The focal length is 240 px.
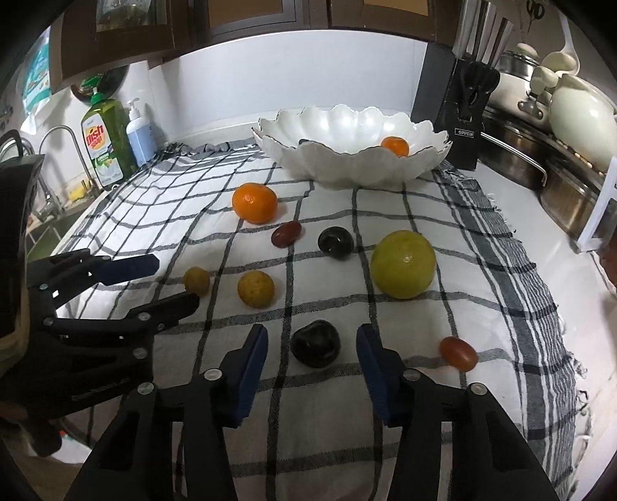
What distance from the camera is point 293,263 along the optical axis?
0.196 meters

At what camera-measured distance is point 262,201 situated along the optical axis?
21.7 cm

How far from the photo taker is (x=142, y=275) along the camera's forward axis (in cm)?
15.8

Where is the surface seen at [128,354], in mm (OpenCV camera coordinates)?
(-83, 40, 78)

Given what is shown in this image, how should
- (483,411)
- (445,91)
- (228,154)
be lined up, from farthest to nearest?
(228,154), (445,91), (483,411)

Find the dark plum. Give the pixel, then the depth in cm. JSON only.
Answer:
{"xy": [315, 344], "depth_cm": 12.7}

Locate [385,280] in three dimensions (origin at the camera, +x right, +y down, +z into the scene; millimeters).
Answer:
(49, 10, 155)

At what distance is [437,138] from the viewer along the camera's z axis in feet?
0.920

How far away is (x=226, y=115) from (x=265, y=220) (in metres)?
0.380

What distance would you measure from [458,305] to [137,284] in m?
0.286

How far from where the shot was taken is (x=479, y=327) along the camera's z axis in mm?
140

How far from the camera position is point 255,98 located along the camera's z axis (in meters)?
0.406

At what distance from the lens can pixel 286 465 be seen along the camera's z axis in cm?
9.3

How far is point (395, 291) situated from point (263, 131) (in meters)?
0.300

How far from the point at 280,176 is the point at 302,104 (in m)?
0.248

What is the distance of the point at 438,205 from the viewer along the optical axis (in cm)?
25.2

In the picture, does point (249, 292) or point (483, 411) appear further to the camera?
point (249, 292)

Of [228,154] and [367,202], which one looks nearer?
[367,202]

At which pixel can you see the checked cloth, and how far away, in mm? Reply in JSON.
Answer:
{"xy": [482, 293], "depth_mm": 161}
